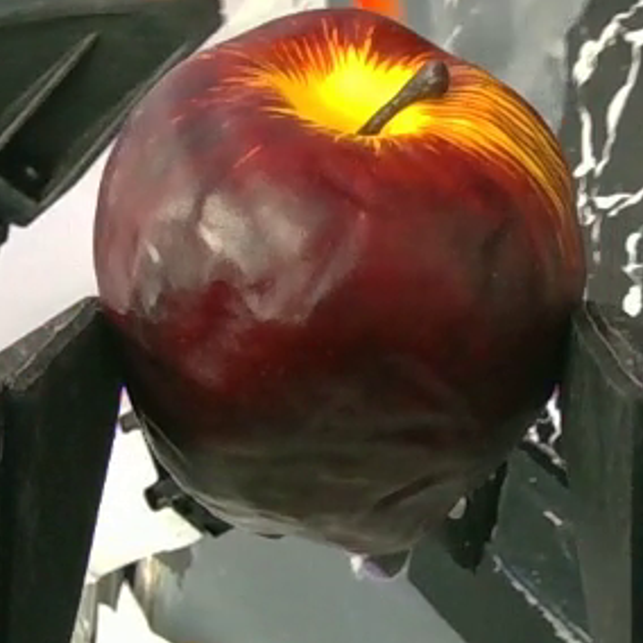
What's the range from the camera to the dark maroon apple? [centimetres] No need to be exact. Estimated at 11 cm.
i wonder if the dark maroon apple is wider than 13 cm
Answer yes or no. No.
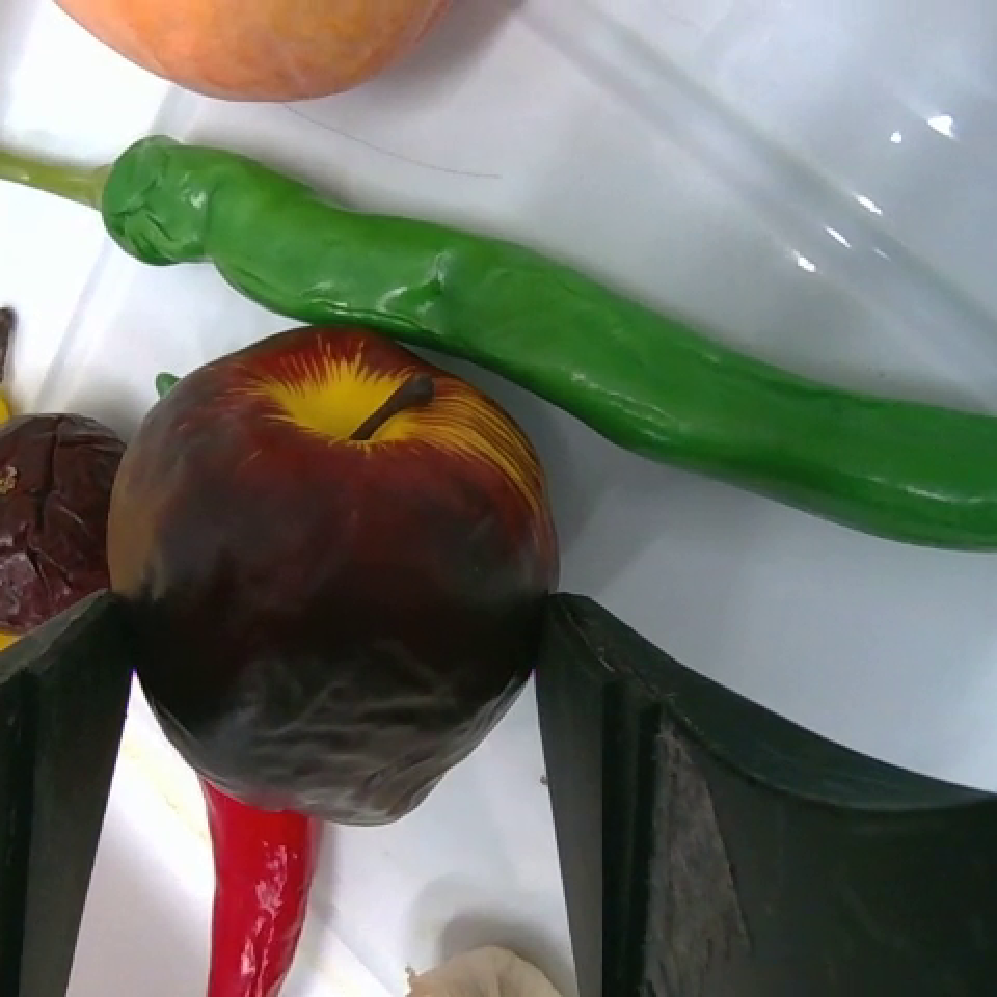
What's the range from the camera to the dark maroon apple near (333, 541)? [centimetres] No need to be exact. Estimated at 12 cm.
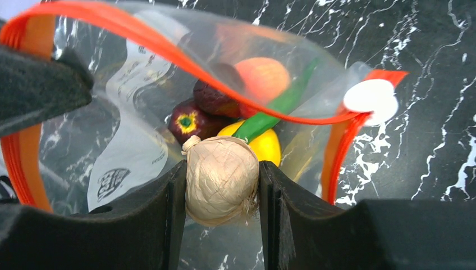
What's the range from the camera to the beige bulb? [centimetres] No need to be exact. Estimated at 13 cm.
